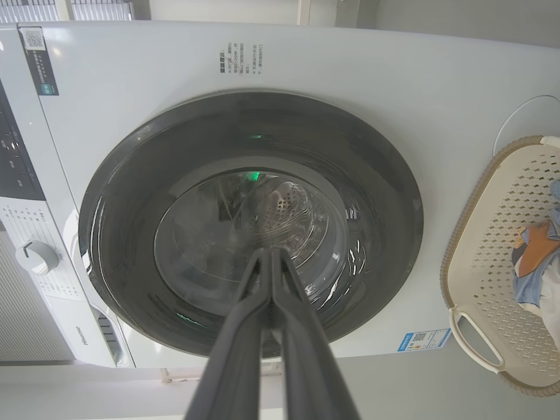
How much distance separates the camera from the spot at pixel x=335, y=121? 31.4 cm
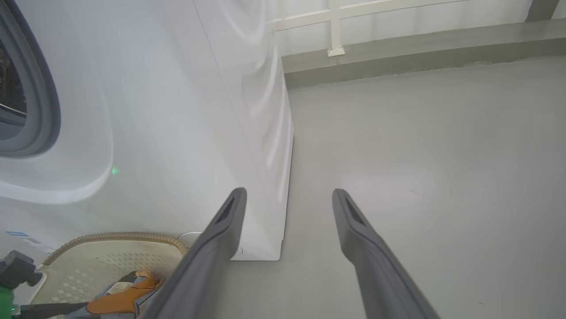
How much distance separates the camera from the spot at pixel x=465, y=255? 36.2 cm
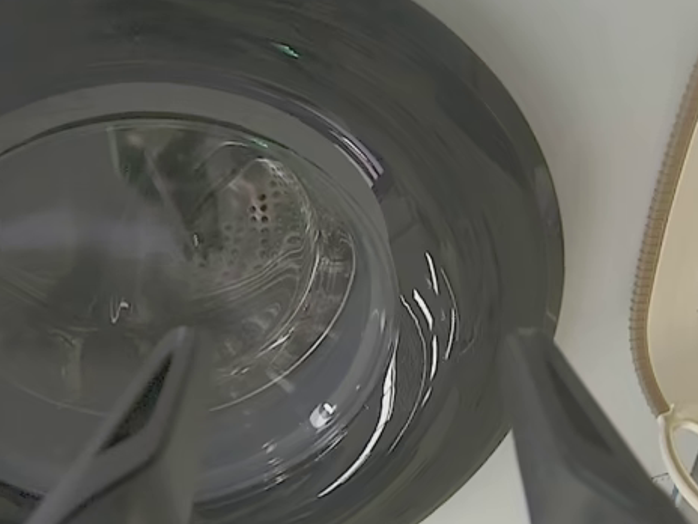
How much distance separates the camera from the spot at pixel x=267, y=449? 54.5 cm
